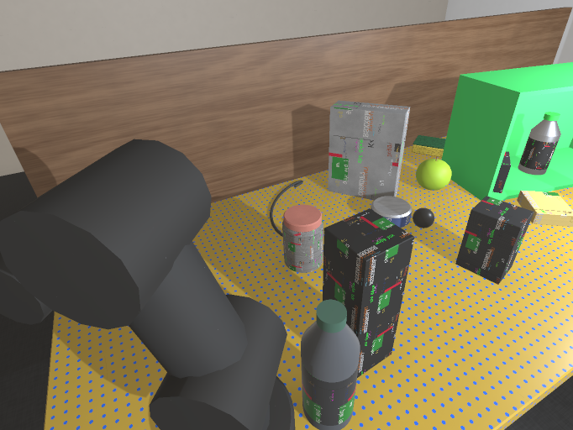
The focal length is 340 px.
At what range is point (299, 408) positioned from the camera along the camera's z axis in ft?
1.421

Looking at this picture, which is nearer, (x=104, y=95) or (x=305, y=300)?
(x=305, y=300)

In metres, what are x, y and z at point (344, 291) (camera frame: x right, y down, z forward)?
(0.067, 0.089, 0.400)

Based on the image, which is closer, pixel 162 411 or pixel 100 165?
pixel 100 165

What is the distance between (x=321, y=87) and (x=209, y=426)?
31.50 inches

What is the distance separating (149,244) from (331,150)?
638 mm

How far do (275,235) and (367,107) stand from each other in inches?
13.36

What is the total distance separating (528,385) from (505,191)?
0.503m

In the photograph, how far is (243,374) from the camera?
0.982ft

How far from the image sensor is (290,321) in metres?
0.542

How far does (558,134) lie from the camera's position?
814mm

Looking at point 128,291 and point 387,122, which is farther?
point 387,122

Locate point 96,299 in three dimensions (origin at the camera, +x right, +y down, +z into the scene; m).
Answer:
(-0.125, 0.055, 0.226)

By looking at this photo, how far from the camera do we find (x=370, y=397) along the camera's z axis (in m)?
0.441

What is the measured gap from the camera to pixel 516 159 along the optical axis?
0.947 m

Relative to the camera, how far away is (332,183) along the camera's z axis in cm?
85.0

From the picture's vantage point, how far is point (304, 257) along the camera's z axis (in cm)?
60.0
